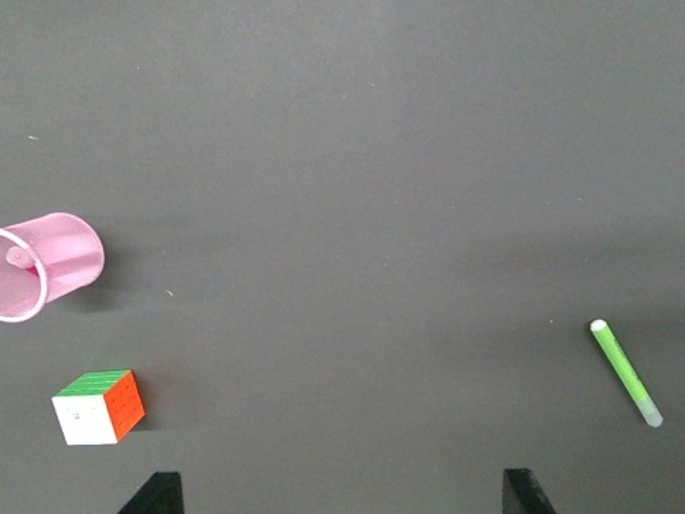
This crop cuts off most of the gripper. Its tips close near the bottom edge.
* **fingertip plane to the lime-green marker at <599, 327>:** 37.5cm
